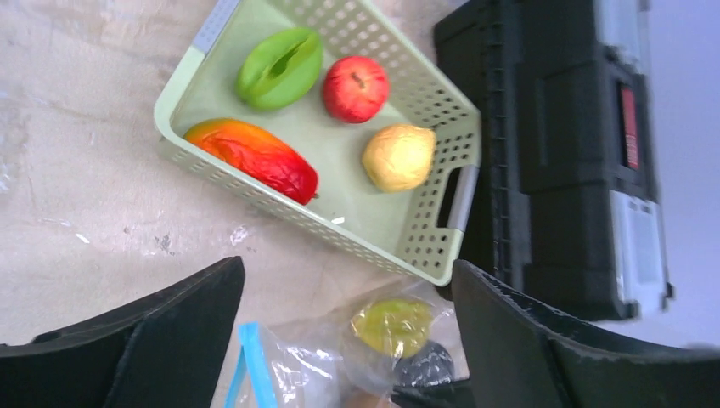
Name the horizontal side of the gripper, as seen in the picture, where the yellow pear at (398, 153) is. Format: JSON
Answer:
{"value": "right"}
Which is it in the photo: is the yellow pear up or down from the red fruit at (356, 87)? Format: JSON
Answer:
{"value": "down"}
